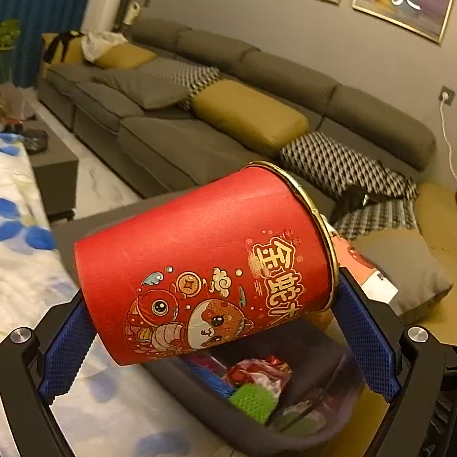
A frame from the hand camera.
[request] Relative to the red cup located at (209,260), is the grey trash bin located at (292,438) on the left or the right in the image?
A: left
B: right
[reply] B: right
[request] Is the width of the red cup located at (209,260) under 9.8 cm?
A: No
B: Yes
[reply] B: Yes
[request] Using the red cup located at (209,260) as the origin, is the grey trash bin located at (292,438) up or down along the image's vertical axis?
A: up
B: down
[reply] B: down
